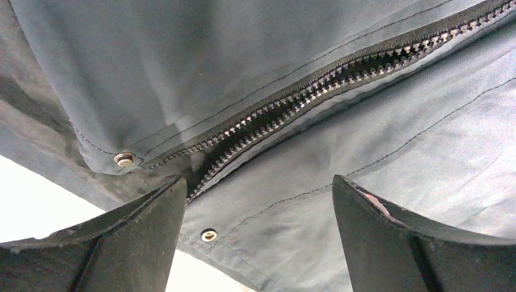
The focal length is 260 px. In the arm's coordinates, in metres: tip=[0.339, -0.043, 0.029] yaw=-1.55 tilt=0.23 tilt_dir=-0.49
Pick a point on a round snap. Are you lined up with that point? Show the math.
Round snap: at (209, 235)
Where the gripper would land: (256, 162)
Offset right in the picture ≈ -0.039 m
Offset up in the picture ≈ -0.074 m
Picture right, in the arm's axes = (cos(yaw), sin(yaw)) = (cos(-1.55), sin(-1.55)) = (0.021, -1.000)
Picture up, in the arm's axes = (-sin(yaw), cos(yaw)) = (1.000, 0.021)
Move = offset right × picture right + offset up × picture up = -0.039 × (0.021, -1.000) + (-0.074) × (1.000, 0.021) = (-0.075, 0.037) m
New position = tip + move = (0.339, -0.043) + (-0.075, 0.037) = (0.264, -0.006) m
Length of the move = √((-0.075)² + 0.037²) = 0.084 m
Lined up (within 0.02 m)? 0.084 ≥ 0.02, so no
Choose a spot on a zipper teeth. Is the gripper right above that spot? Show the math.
Zipper teeth: at (323, 84)
Where the gripper would land: (256, 162)
Offset right in the picture ≈ 0.033 m
Offset up in the picture ≈ 0.051 m
Picture right, in the arm's axes = (cos(yaw), sin(yaw)) = (cos(-1.55), sin(-1.55)) = (0.021, -1.000)
Picture up, in the arm's axes = (-sin(yaw), cos(yaw)) = (1.000, 0.021)
Move = offset right × picture right + offset up × picture up = 0.033 × (0.021, -1.000) + 0.051 × (1.000, 0.021) = (0.052, -0.032) m
New position = tip + move = (0.339, -0.043) + (0.052, -0.032) = (0.391, -0.075) m
Length of the move = √(0.052² + (-0.032)²) = 0.061 m
Lined up (within 0.02 m)? 0.061 ≥ 0.02, so no
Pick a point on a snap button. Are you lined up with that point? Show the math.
Snap button: at (124, 159)
Where the gripper would land: (256, 162)
Offset right in the picture ≈ -0.070 m
Offset up in the picture ≈ 0.017 m
Picture right, in the arm's axes = (cos(yaw), sin(yaw)) = (cos(-1.55), sin(-1.55)) = (0.021, -1.000)
Picture up, in the arm's axes = (-sin(yaw), cos(yaw)) = (1.000, 0.021)
Move = offset right × picture right + offset up × picture up = -0.070 × (0.021, -1.000) + 0.017 × (1.000, 0.021) = (0.016, 0.070) m
New position = tip + move = (0.339, -0.043) + (0.016, 0.070) = (0.355, 0.027) m
Length of the move = √(0.016² + 0.070²) = 0.072 m
Lined up (within 0.02 m)? 0.072 ≥ 0.02, so no
